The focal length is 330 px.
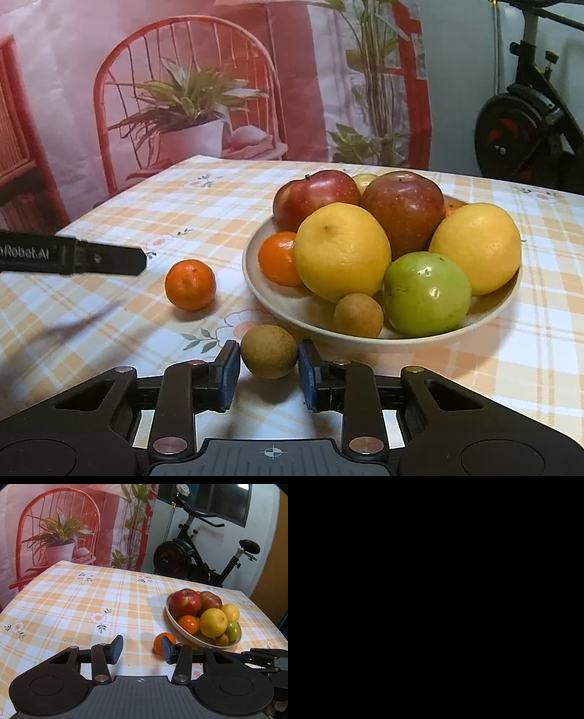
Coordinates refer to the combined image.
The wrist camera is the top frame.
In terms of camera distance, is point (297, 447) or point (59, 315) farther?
point (59, 315)

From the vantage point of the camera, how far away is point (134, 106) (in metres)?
0.60

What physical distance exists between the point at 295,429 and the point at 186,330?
10.4 cm

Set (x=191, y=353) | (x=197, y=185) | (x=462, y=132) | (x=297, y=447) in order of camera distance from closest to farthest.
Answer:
(x=297, y=447), (x=191, y=353), (x=197, y=185), (x=462, y=132)

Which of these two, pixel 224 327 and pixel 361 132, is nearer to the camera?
pixel 224 327

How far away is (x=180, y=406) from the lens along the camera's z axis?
0.219ft

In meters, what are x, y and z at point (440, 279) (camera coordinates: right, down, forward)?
(0.074, 0.019, 0.155)

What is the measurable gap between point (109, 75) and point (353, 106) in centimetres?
59.9

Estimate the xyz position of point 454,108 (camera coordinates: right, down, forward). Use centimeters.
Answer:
(74.2, -60.1, 131.2)

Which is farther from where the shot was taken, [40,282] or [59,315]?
[40,282]

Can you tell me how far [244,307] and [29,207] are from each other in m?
0.63

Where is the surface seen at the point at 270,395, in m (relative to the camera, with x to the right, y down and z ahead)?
(-0.010, 0.080, 0.157)

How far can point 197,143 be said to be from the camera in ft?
2.26

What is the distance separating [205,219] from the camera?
1.196ft

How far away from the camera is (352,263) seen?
16.6 centimetres

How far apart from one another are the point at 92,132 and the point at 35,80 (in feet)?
0.59

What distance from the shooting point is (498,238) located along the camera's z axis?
0.17 metres

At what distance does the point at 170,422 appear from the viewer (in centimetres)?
6.0

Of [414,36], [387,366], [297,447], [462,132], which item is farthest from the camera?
[462,132]

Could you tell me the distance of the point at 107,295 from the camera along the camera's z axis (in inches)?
10.10

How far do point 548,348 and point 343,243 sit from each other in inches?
5.62

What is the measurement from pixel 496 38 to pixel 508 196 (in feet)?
4.72

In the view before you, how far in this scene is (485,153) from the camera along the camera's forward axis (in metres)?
1.24
